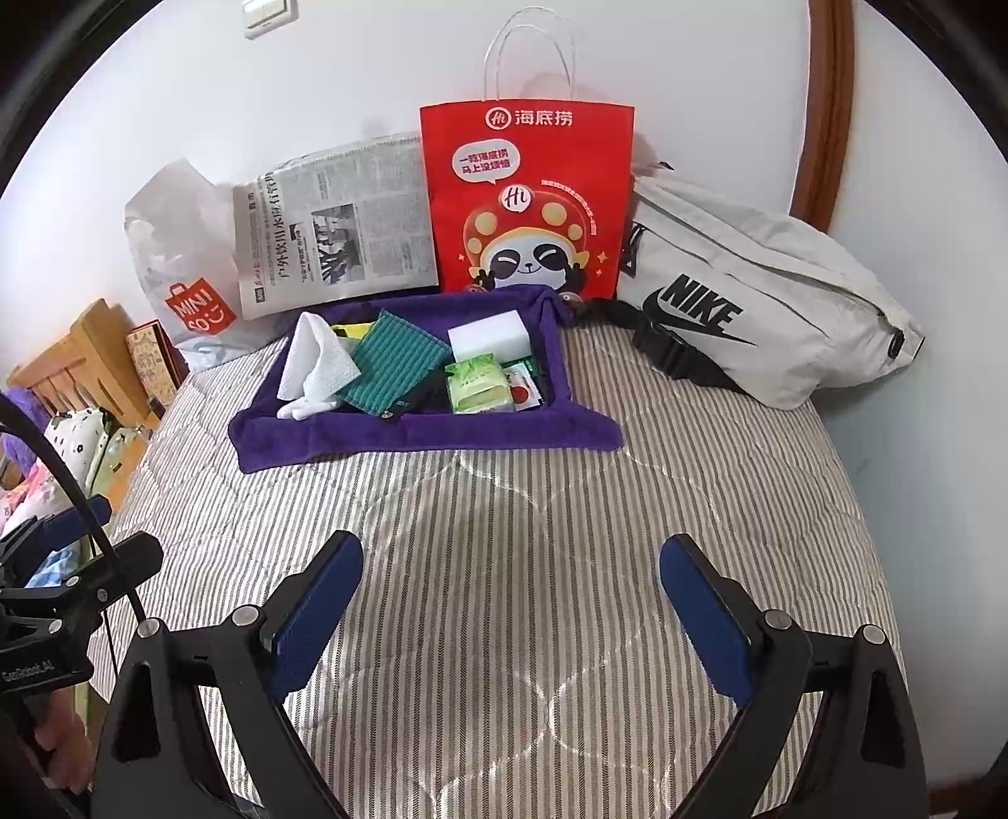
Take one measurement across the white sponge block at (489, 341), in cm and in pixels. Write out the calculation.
True span: about 7.9 cm
Endpoints: (453, 352), (526, 331)
Span in pixels = sqrt((526 - 453)^2 + (352 - 331)^2) = 76 px
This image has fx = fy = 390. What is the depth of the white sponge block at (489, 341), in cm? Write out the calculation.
Distance = focal length * true span / span in pixels = 390 * 7.9 / 76 = 40.5 cm
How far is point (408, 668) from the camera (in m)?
0.229
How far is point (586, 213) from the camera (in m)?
0.388
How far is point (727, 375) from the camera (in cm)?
39.0
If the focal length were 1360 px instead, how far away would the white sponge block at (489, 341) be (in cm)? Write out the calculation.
Distance = focal length * true span / span in pixels = 1360 * 7.9 / 76 = 141.4 cm
